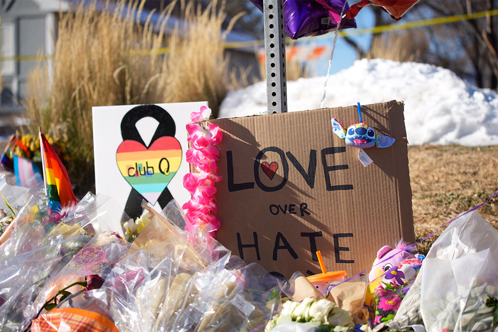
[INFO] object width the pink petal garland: 9 cm
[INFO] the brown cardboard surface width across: 48 cm
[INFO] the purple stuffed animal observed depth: 142 cm
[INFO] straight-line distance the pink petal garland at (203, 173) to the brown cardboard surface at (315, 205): 29 cm
